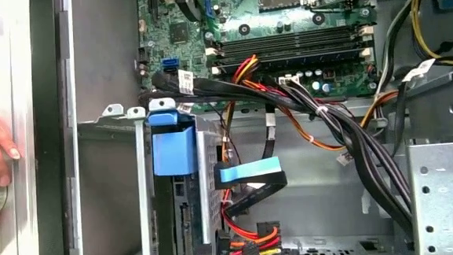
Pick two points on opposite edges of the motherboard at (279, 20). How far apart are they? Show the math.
True size ≈ 24.3 cm
Edges: (139, 20), (374, 20)
Size in pixels = 374 - 139 = 235 px
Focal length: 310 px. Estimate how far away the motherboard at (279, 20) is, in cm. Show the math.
Depth = focal length × true size / size in pixels = 310 × 24.3 / 235 = 32.1 cm
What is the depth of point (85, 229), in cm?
23.0
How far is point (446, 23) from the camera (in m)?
0.293
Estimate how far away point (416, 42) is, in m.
0.270
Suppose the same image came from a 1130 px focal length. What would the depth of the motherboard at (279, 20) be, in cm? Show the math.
Depth = focal length × true size / size in pixels = 1130 × 24.3 / 235 = 116.8 cm
